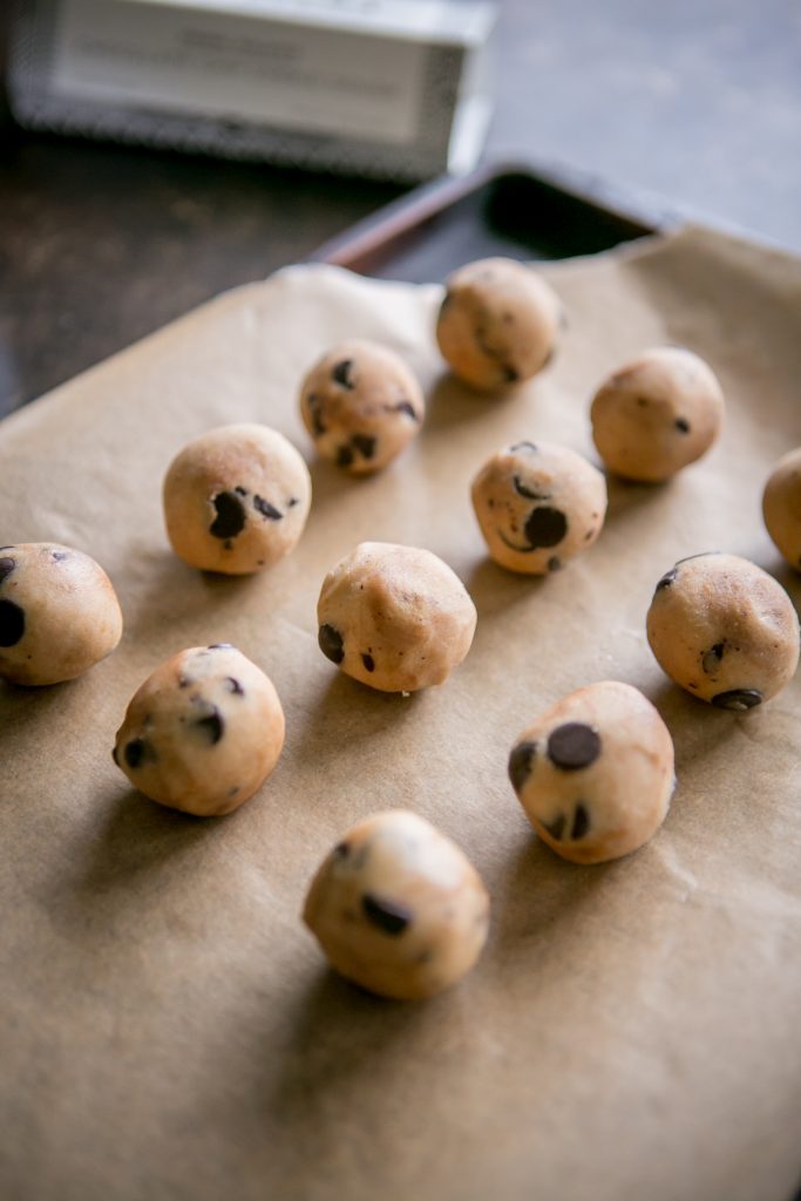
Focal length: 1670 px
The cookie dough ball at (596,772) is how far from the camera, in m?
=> Around 0.316 meters
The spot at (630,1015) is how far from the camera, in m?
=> Around 0.303 meters
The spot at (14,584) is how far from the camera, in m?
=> Around 0.344 meters
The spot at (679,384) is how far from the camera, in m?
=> Around 0.391 meters
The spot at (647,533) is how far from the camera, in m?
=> Around 0.391 meters
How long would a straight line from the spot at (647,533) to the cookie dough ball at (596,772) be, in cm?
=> Around 9.2 centimeters
